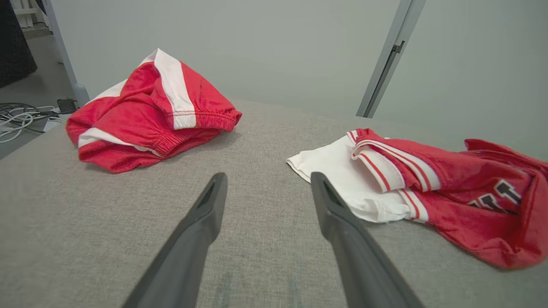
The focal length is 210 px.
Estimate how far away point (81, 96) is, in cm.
70.5
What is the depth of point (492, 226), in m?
0.19
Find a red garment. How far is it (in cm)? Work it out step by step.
Location: (162, 112)
Endpoints: (97, 164), (206, 80)
Span in pixels = √((206 - 97)² + (164 - 80)²) = 138 px
True span ≈ 15.2 cm
Distance from the camera = focal length × true span / span in pixels = 210 × 15.2 / 138 = 23.1 cm
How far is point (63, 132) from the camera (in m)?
0.26
